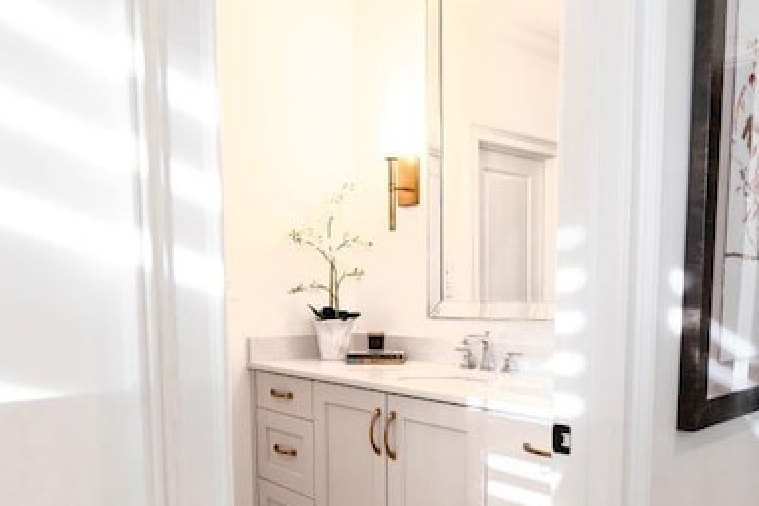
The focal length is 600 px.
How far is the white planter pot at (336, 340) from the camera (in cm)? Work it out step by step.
Edge pixels: (334, 319), (334, 361)
Physical size ≈ 19.3 cm
Size in pixels = 361 - 319 = 42 px
Distance = focal length · physical size / size in pixels = 600 · 19.3 / 42 = 275.7 cm
